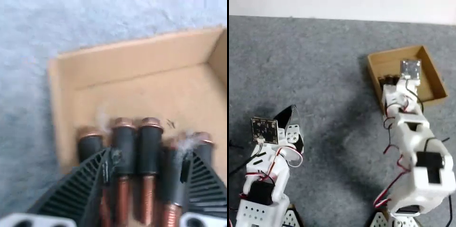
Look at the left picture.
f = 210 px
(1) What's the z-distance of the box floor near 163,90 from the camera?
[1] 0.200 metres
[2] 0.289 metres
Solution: 1
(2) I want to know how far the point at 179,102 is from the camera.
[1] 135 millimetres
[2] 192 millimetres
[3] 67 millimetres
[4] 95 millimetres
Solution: 2
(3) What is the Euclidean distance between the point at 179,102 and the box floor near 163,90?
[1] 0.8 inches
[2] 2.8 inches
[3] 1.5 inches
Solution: 1
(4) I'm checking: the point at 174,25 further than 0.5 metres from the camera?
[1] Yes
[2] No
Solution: 2
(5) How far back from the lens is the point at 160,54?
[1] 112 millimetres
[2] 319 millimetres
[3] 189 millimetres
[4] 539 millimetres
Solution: 3
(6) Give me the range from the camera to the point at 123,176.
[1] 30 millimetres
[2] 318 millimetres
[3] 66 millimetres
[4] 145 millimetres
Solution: 4
